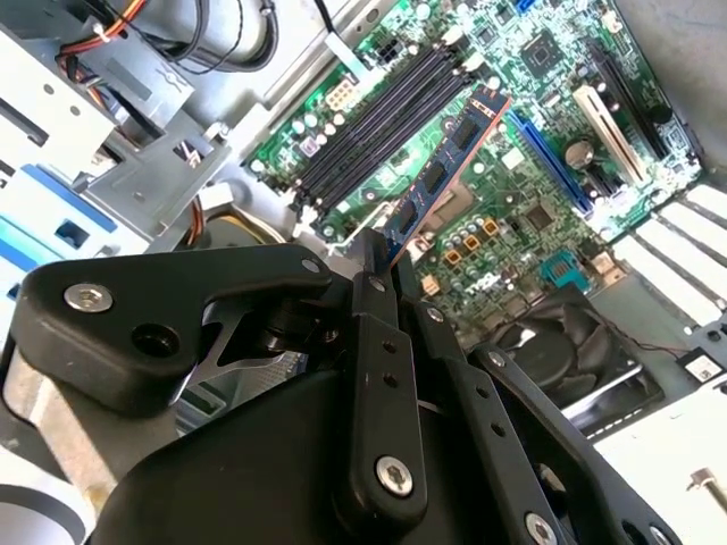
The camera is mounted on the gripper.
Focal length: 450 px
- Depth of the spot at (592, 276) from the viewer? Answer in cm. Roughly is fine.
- About 35 centimeters.
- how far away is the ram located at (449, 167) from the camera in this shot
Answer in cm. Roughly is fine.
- About 14 centimeters.
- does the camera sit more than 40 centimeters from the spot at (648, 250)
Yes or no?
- No.
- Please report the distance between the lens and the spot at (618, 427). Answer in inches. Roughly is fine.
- About 10 inches.
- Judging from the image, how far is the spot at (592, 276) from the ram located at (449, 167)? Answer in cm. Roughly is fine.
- About 26 centimeters.
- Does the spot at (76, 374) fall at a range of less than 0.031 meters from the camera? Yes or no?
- No.
